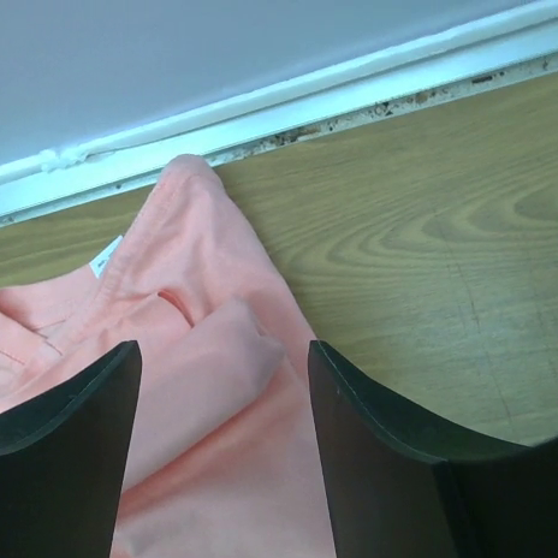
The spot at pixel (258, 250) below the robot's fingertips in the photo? no
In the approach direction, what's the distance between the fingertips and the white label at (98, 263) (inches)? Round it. 4
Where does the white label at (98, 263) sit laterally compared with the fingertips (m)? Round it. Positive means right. -0.07
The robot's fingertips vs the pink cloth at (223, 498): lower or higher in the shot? higher
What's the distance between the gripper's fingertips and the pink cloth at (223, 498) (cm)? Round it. 7
